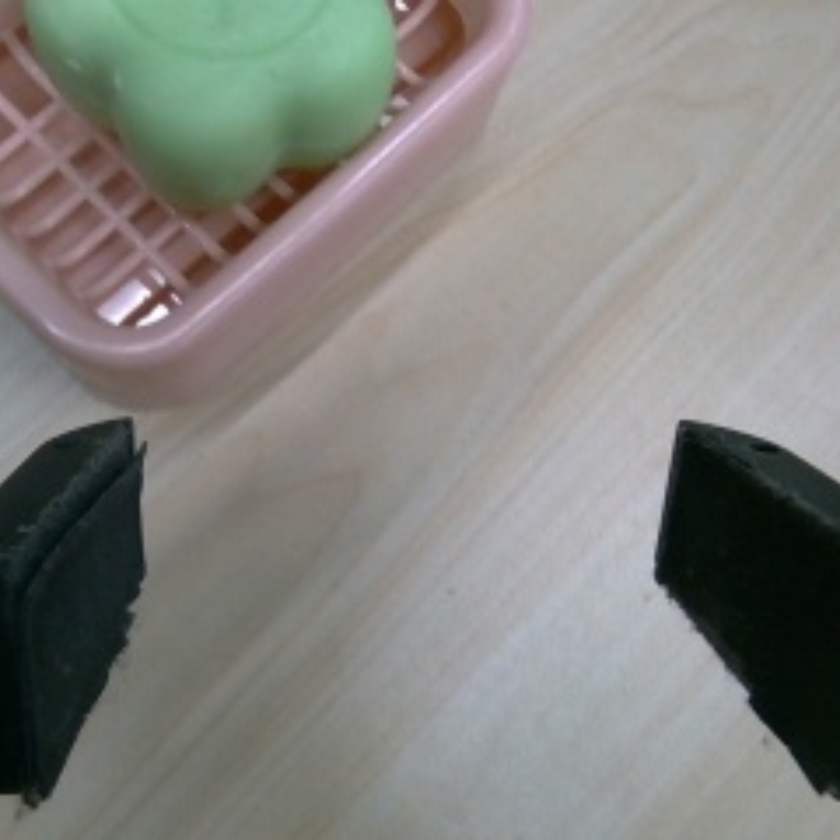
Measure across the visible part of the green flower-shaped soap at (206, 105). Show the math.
Real size ≈ 5.6 cm
Edges: (75, 105), (386, 105)
Size in pixels = 386 - 75 = 311 px
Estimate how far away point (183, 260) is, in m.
0.16
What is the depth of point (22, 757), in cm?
6.8
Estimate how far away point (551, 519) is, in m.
0.17
